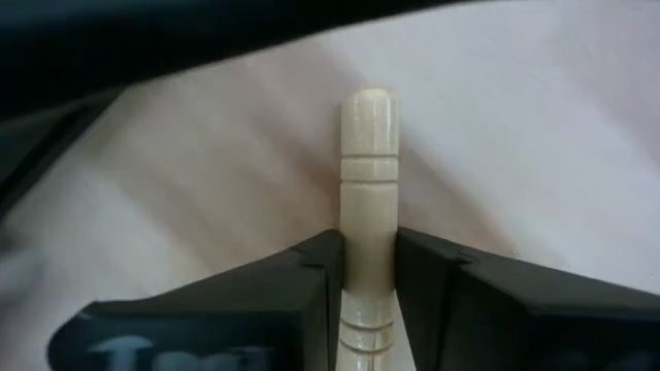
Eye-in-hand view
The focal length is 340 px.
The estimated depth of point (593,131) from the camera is 11.8cm.
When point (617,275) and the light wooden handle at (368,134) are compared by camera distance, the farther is point (617,275).
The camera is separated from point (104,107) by 10.6cm.
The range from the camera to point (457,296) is 6.6cm.
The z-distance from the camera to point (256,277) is 5.9cm.
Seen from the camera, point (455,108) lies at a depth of 11.5cm.
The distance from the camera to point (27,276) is 10.8cm.
